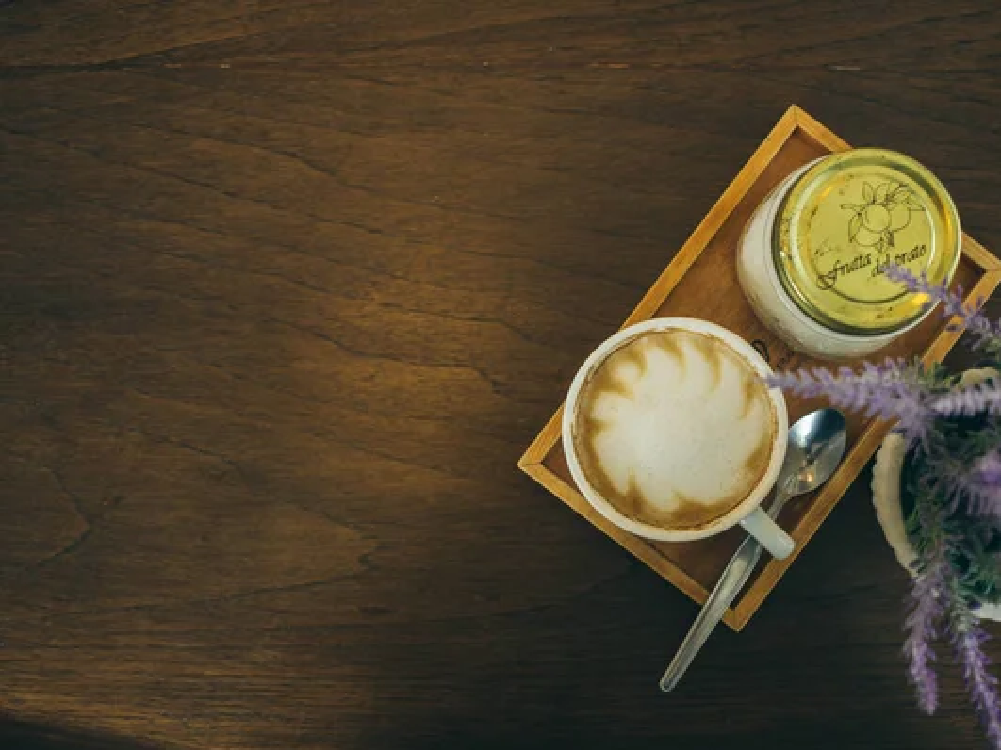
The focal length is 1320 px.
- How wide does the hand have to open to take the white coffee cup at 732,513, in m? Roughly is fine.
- Maybe 0.09 m.
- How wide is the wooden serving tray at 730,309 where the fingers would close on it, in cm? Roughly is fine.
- It measures about 12 cm.
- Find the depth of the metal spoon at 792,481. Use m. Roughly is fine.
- It's roughly 0.57 m from the lens.
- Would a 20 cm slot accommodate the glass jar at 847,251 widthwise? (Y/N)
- Y
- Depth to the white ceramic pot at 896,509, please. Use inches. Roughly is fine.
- Approximately 21 in.
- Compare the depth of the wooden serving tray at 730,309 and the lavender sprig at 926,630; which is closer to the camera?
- Looks like the lavender sprig.
